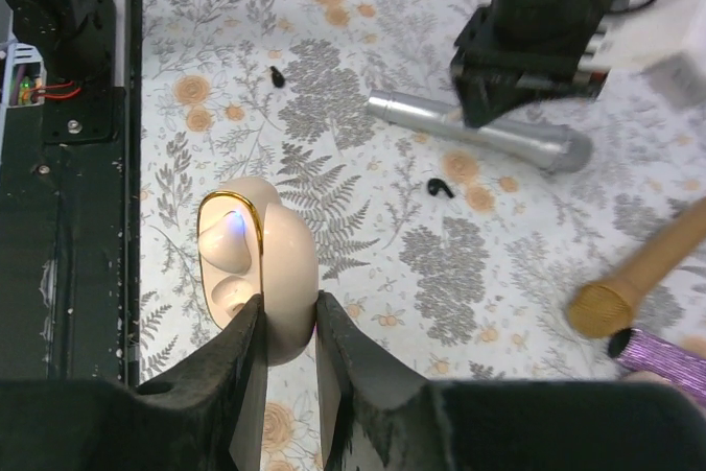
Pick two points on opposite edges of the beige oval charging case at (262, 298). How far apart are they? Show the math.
True size ≈ 6.1 cm
Opposite edges: (247, 176), (271, 365)
Size in pixels = sqrt((271 - 247)^2 + (365 - 176)^2) = 191 px
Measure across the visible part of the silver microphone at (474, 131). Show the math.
True size ≈ 23.1 cm
Opposite edges: (366, 110), (591, 155)
Size in pixels = sqrt((591 - 366)^2 + (155 - 110)^2) = 229 px
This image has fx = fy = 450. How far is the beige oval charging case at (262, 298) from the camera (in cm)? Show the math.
Depth = focal length * true size / size in pixels = 450 * 6.1 / 191 = 14.4 cm
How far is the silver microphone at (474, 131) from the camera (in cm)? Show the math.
Depth = focal length * true size / size in pixels = 450 * 23.1 / 229 = 45.4 cm
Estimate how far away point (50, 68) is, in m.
0.467
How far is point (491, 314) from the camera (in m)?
0.430
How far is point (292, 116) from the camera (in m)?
0.495
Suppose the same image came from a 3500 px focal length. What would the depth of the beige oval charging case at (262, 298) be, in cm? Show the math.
Depth = focal length * true size / size in pixels = 3500 * 6.1 / 191 = 111.8 cm
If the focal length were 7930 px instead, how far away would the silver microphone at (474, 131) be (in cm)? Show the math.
Depth = focal length * true size / size in pixels = 7930 * 23.1 / 229 = 799.9 cm
